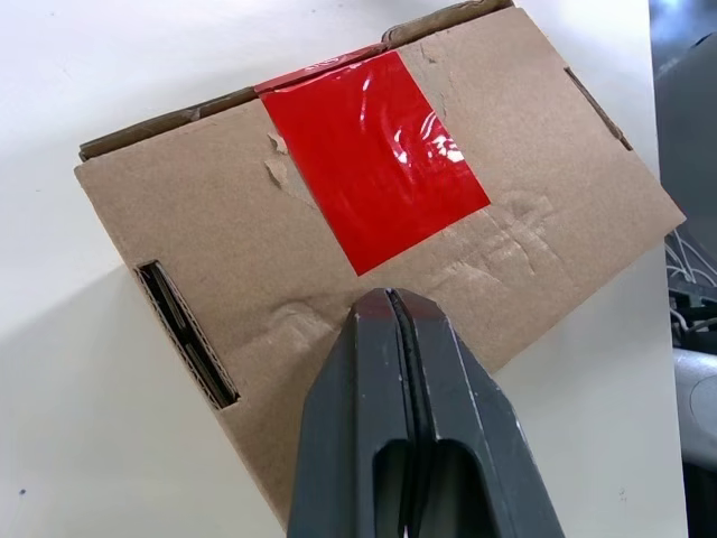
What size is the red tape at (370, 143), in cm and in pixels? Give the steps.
Actual size: about 4.7 cm
Edges: (331, 72), (424, 239)
Apparent size = sqrt((424 - 331)^2 + (239 - 72)^2) = 191 px
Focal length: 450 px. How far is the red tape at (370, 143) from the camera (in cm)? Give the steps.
Distance from the camera = focal length * actual size / apparent size = 450 * 4.7 / 191 = 11.1 cm
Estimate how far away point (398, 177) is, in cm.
10.8
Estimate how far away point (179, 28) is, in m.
0.175
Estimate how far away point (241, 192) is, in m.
0.097
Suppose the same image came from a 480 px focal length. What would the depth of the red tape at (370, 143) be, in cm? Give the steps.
Distance from the camera = focal length * actual size / apparent size = 480 * 4.7 / 191 = 11.8 cm
